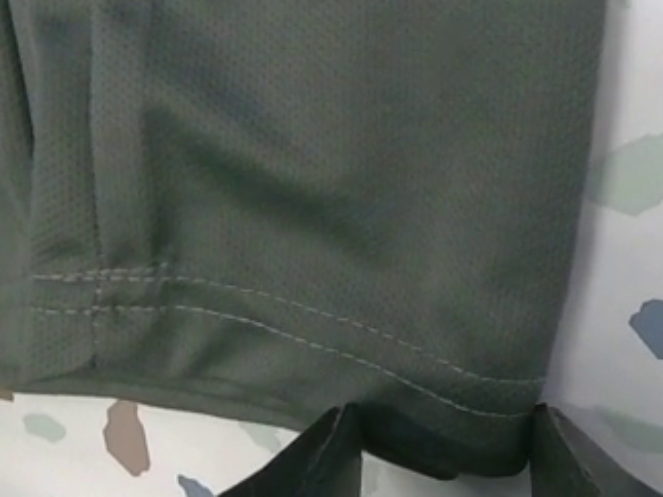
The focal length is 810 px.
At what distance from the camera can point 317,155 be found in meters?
0.148

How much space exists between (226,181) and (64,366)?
0.188 ft

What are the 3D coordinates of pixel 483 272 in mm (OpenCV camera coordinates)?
(26, 4, 138)

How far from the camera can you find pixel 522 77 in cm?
12.9

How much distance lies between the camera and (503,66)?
5.13 inches

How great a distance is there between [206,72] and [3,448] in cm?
11.4

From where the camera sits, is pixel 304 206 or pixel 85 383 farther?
pixel 85 383

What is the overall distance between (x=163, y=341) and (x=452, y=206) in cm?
6.8

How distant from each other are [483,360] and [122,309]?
7.5 centimetres

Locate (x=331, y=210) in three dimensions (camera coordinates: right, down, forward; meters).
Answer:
(0.000, -0.007, 0.150)

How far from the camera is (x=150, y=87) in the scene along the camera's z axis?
0.154 metres

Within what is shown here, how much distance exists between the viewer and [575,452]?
111 millimetres

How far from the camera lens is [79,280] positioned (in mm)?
172

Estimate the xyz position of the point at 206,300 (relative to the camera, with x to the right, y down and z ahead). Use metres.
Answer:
(-0.024, 0.011, 0.164)

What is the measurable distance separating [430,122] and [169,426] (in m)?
0.092

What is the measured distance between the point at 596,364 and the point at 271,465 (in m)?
0.063

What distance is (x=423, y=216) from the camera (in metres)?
0.143

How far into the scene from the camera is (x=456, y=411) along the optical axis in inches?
5.71

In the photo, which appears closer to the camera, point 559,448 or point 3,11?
point 559,448

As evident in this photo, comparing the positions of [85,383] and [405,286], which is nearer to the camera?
[405,286]

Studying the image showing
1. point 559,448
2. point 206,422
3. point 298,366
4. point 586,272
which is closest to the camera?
point 559,448

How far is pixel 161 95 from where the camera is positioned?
154 millimetres

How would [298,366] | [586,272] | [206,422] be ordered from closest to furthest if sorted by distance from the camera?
[586,272], [298,366], [206,422]
